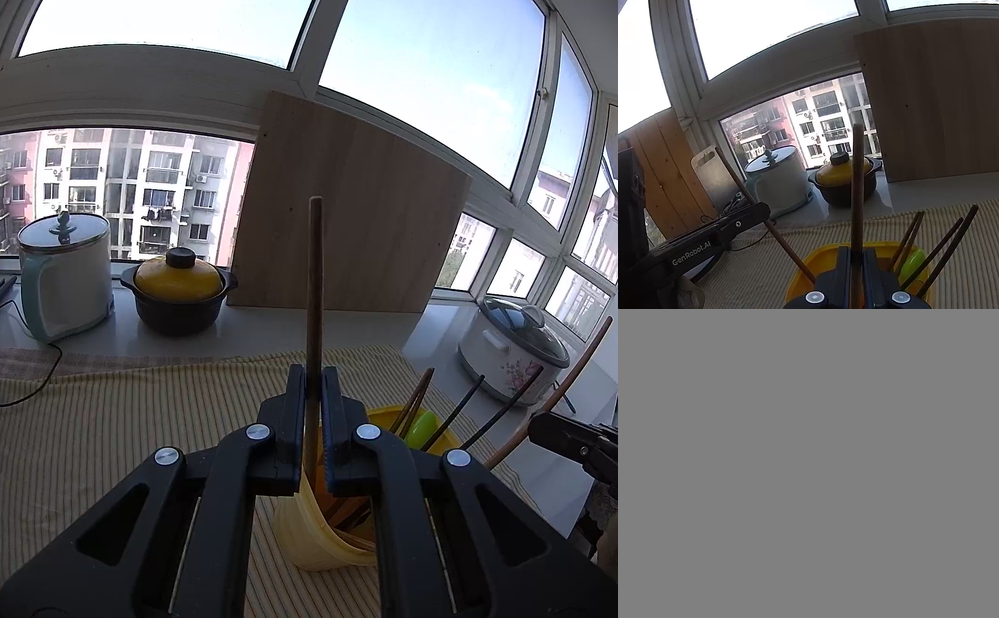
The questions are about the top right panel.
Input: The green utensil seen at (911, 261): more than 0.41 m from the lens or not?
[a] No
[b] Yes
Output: a
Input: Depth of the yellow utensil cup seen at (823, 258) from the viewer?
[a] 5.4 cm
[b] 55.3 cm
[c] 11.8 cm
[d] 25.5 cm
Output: d
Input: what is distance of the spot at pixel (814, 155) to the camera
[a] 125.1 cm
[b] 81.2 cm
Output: b
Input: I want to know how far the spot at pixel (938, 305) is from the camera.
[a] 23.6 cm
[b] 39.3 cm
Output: a
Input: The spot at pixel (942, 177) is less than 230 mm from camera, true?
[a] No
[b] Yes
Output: a
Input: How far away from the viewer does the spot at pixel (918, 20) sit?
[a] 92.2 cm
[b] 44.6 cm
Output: b
